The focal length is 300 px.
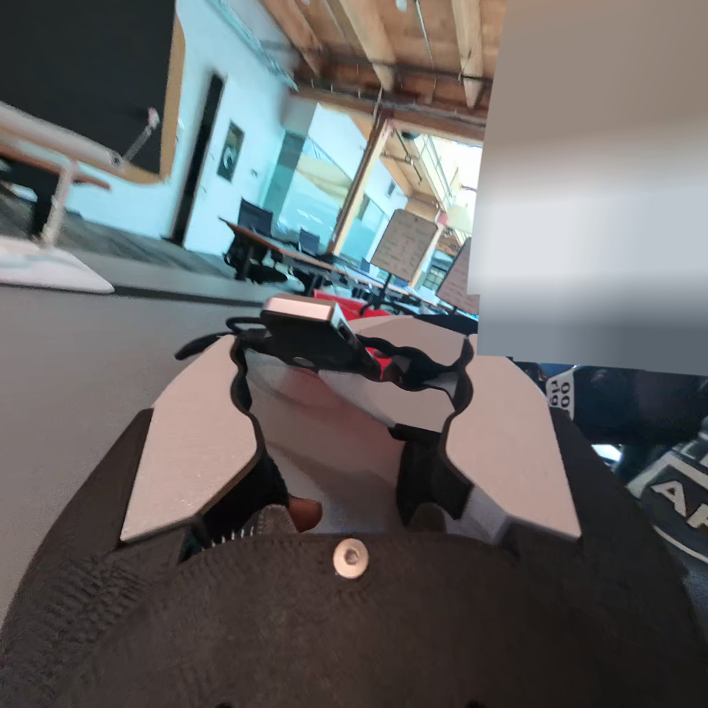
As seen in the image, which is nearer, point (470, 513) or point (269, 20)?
point (470, 513)

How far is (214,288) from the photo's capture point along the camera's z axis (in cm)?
63.4

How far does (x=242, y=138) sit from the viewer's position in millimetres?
4684

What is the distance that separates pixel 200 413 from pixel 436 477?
0.216 ft

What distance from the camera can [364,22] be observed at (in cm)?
326.2

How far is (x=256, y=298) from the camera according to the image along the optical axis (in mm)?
716

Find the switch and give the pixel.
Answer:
[306,325]

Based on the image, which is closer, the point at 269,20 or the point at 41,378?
the point at 41,378

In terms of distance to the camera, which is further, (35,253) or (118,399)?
(35,253)

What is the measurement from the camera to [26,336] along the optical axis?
0.829 ft

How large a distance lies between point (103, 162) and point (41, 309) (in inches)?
7.45

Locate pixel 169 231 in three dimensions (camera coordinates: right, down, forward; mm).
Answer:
(-2804, -1854, 4504)

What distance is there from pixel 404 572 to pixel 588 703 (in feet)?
0.081

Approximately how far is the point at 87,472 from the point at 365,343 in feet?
0.584

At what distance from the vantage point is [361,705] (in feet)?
0.119

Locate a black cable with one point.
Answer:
(207, 343)

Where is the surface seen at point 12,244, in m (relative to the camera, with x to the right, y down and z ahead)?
(-0.445, -0.143, 0.387)

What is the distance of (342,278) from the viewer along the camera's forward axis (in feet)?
11.535

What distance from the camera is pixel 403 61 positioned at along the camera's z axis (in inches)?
151.79
